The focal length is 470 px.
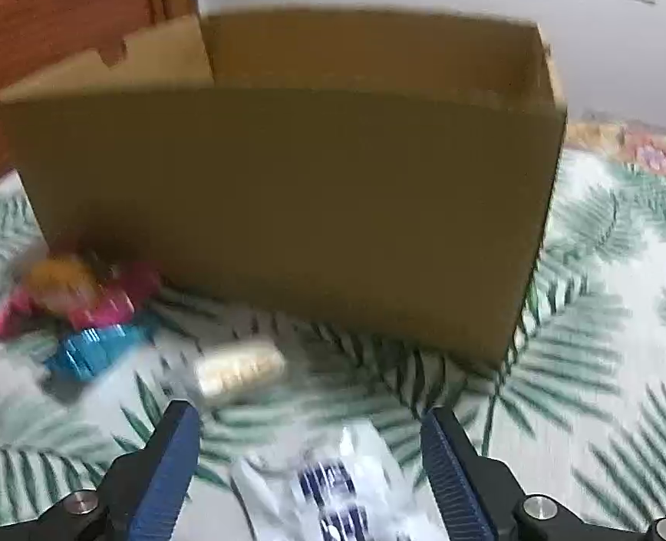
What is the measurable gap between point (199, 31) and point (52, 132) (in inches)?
9.26

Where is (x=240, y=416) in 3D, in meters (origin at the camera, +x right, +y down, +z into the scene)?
(-0.040, 0.063, 0.195)

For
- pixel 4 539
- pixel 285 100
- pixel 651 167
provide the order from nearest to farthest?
pixel 4 539
pixel 285 100
pixel 651 167

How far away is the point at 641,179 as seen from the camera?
1.183ft

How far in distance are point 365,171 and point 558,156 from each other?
0.07 meters

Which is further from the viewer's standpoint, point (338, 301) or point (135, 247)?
point (135, 247)

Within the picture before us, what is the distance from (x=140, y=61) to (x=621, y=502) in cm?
42.4

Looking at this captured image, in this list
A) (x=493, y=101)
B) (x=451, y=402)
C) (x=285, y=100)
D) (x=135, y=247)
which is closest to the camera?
(x=493, y=101)

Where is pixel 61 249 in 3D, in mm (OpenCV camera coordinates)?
(-189, -17, 291)

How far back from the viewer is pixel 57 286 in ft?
0.73

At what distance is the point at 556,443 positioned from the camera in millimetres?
175

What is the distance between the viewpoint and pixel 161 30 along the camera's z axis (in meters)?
0.35

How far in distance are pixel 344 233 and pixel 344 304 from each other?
0.04m

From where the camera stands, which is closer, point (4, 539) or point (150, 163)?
point (4, 539)

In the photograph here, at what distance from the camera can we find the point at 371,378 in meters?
0.21

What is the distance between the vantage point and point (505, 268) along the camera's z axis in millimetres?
175

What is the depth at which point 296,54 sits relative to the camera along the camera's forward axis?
38.5 cm

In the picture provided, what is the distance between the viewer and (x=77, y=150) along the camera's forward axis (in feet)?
0.72

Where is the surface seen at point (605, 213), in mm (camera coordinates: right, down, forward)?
(208, -45, 315)

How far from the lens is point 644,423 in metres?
0.18

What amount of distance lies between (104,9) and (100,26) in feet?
0.15

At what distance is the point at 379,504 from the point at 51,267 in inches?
8.27

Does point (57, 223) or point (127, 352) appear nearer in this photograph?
point (127, 352)
